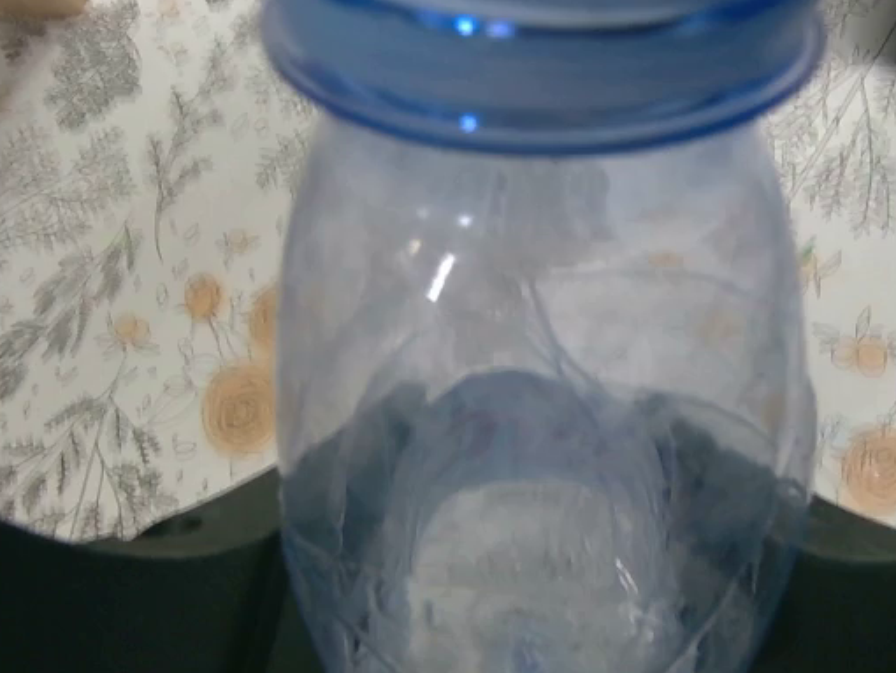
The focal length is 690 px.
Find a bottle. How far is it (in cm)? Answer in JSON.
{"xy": [552, 313], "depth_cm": 28.6}
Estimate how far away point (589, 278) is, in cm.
29.2
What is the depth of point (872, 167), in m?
0.28
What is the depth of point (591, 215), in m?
0.30
